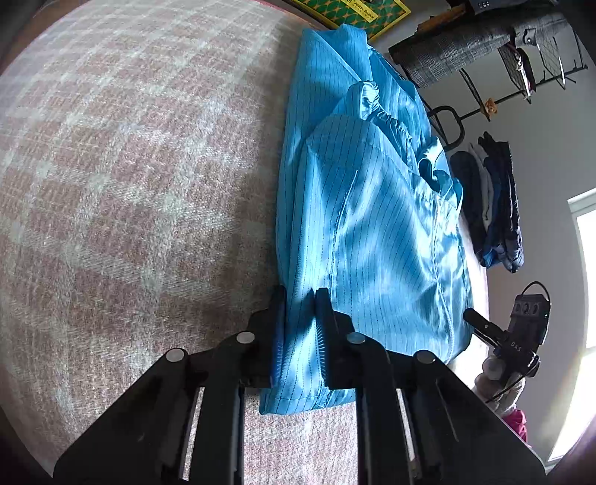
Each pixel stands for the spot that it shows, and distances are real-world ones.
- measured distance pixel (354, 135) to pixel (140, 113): 6 inches
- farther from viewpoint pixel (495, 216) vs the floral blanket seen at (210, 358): not visible
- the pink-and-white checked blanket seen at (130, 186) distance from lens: 4 inches
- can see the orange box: false
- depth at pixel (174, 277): 4 inches
